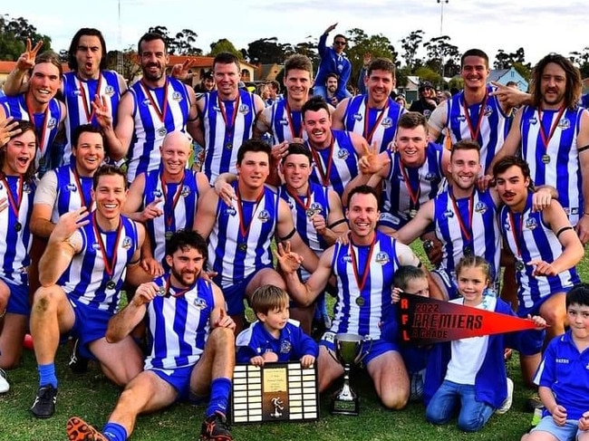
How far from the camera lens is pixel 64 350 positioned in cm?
518

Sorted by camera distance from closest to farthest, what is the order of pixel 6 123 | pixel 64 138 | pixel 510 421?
pixel 510 421 < pixel 6 123 < pixel 64 138

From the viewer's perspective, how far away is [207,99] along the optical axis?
610 cm

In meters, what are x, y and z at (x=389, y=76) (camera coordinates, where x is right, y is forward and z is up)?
(0.79, 5.75, 1.20)

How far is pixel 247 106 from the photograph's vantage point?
20.0 feet

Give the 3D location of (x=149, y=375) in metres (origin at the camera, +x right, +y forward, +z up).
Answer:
(-0.85, 4.07, -0.91)

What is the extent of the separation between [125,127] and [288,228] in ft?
5.41

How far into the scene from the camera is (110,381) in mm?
4637

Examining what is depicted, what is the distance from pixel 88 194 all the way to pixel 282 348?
1.78m

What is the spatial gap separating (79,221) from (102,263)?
12.7 inches

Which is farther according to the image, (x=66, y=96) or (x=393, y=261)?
(x=66, y=96)

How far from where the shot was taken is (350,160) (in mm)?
5562

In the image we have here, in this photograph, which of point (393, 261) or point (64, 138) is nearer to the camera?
point (393, 261)

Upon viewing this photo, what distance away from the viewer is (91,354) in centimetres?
447

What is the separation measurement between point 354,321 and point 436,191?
4.77ft

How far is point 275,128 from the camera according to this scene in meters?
6.02

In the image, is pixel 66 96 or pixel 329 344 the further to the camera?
pixel 66 96

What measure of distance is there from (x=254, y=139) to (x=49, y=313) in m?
1.87

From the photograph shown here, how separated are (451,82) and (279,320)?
51376 millimetres

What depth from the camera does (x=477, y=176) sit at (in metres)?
4.91

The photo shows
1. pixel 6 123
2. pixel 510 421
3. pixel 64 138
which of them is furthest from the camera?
pixel 64 138

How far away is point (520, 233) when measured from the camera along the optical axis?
4609mm

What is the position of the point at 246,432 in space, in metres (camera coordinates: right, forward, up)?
(-0.27, 3.92, -1.20)
